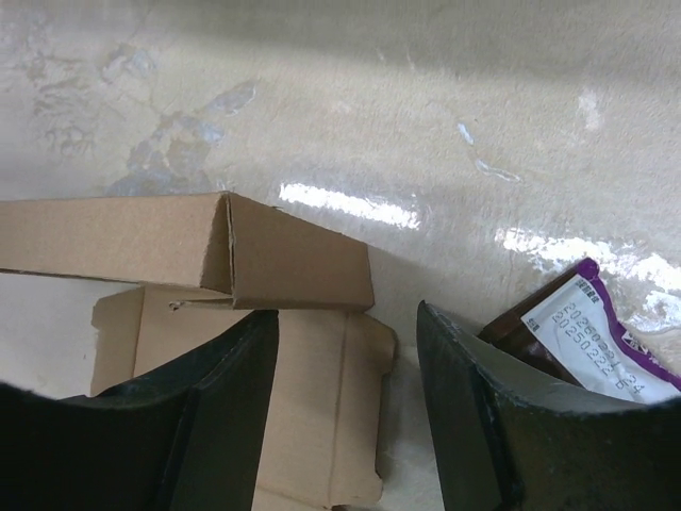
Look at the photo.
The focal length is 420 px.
[request] to reach the box at (x=211, y=258) do the jaws go right?
[reply] No.
